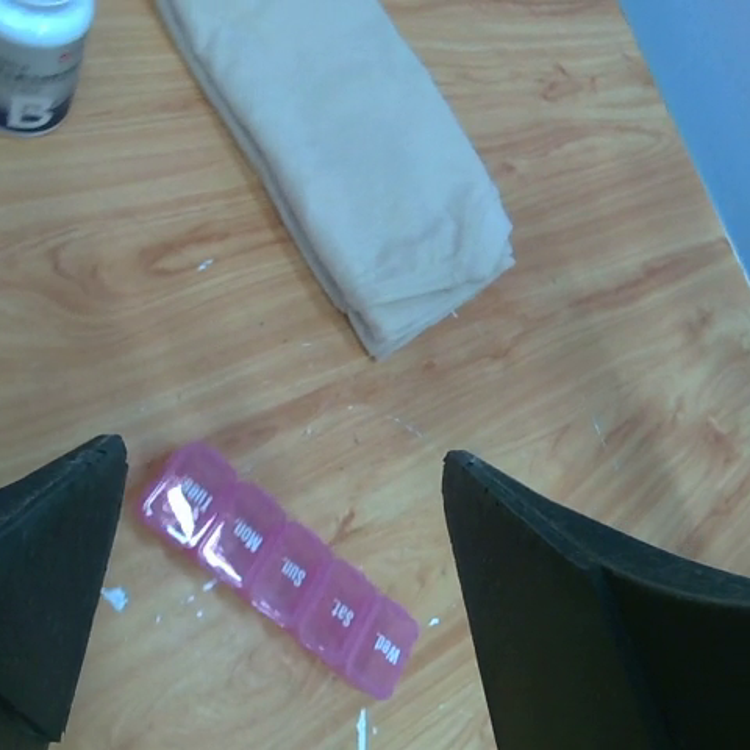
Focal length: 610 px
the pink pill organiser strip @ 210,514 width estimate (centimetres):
4.1
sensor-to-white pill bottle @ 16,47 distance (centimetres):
22.5
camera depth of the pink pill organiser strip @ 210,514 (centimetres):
25.2
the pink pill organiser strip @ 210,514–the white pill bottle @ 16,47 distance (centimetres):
19.4
